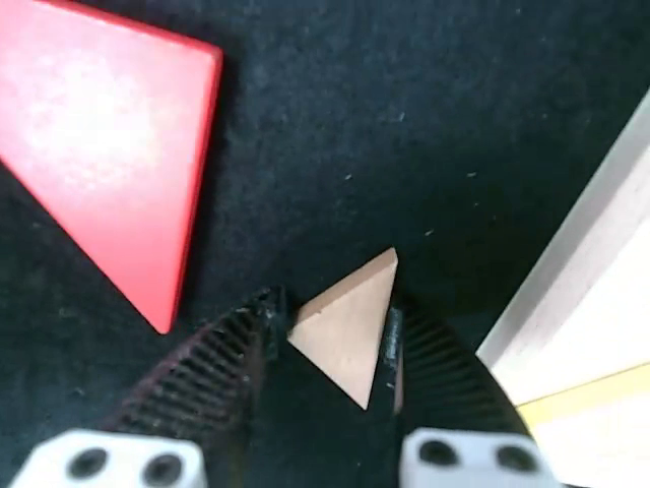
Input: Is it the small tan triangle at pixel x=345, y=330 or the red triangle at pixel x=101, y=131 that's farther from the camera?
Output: small tan triangle
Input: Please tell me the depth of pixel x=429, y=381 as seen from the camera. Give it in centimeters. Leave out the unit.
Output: 9.3
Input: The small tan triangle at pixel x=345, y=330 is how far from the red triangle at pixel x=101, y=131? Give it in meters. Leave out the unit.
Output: 0.073
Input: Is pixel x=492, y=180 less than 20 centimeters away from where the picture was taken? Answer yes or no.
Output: Yes
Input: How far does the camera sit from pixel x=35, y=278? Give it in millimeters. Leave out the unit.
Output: 119
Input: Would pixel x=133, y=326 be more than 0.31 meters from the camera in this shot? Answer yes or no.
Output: No
